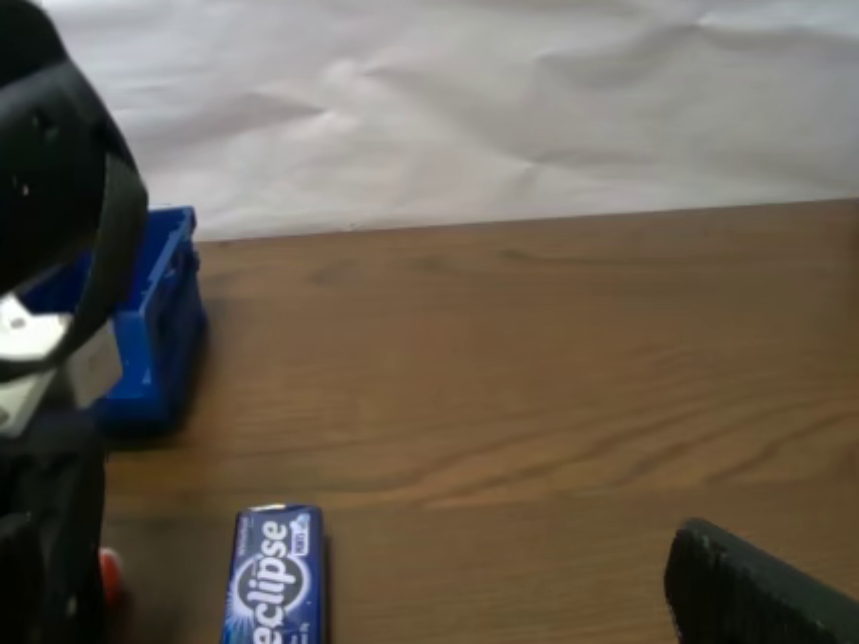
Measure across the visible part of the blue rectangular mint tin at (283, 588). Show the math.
Actual size: about 3.9 cm
Endpoints: (228, 588), (324, 588)
Size in the image = 324 - 228 = 96 px
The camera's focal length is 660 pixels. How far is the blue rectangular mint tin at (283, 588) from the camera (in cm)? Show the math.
Depth = focal length * actual size / size in the image = 660 * 3.9 / 96 = 26.8 cm
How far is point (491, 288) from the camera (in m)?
0.52
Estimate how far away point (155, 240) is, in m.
0.47
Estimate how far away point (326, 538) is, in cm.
31.3
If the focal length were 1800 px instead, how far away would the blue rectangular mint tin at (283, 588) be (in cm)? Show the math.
Depth = focal length * actual size / size in the image = 1800 * 3.9 / 96 = 73.1 cm
